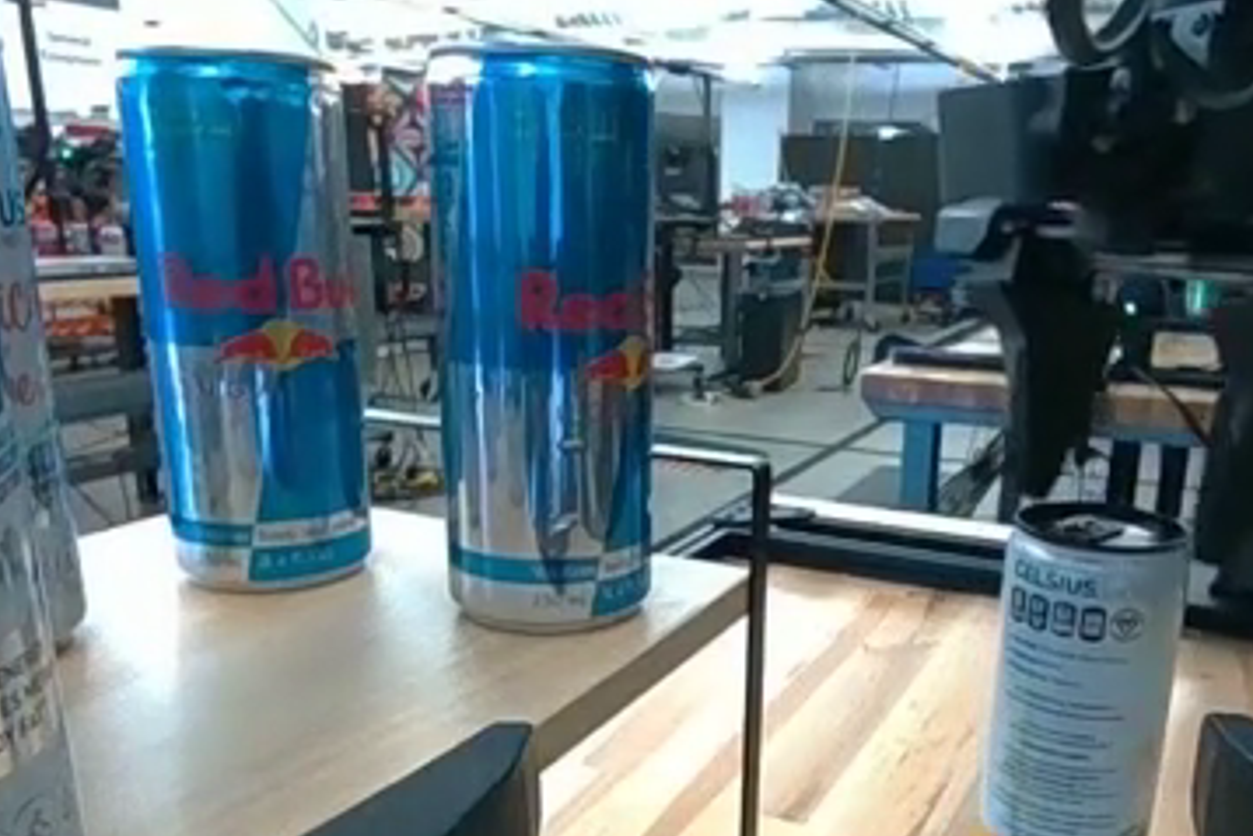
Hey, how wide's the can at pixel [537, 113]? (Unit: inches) 2.0 in
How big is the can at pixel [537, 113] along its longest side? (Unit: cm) 13.4 cm
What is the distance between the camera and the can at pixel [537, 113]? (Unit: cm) 24.8 cm
